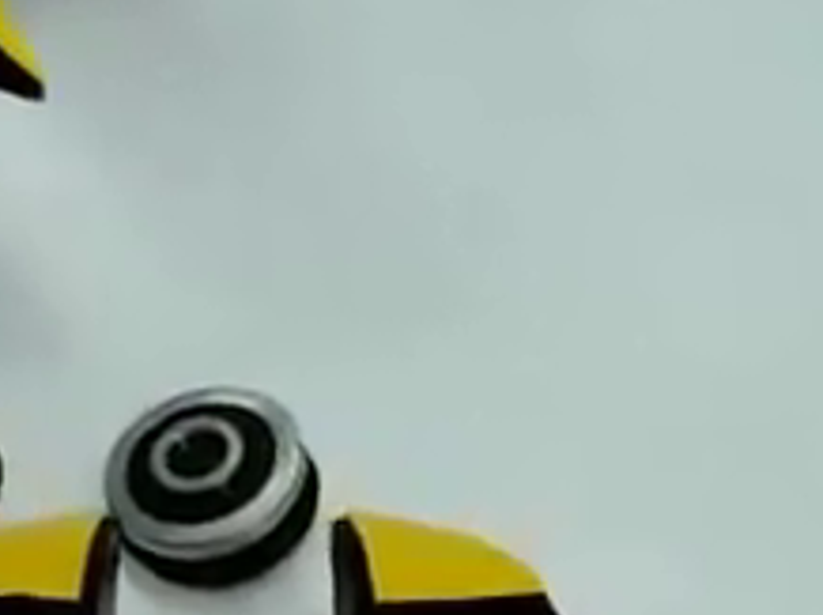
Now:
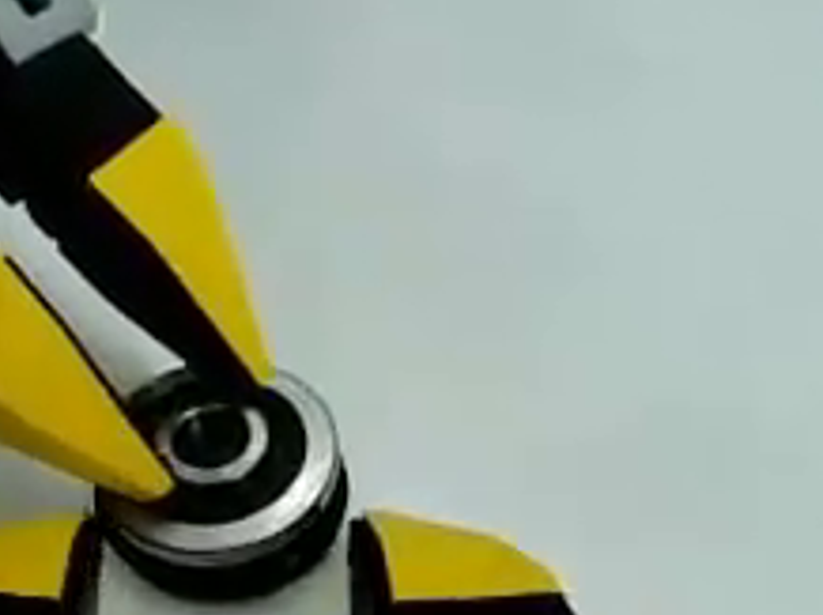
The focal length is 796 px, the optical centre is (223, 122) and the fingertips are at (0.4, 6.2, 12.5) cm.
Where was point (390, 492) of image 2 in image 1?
[370, 493]
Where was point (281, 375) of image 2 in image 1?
[255, 395]
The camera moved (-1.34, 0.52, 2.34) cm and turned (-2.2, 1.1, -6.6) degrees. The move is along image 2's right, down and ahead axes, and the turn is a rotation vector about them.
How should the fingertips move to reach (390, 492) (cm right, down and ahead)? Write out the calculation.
Same point in image 1: (370, 493)
Lens distortion: too large to triangulate
Estimated depth ≈ 13.1 cm
Right of the camera ≈ 3.0 cm
Down from the camera ≈ 6.7 cm
From the fingertips = (right, down, depth) - fingertips = (3.0, 6.7, 13.1) - (0.4, 6.2, 12.5) = (2.6, 0.5, 0.6) cm
Would closing now pinch that exact spot? maybe
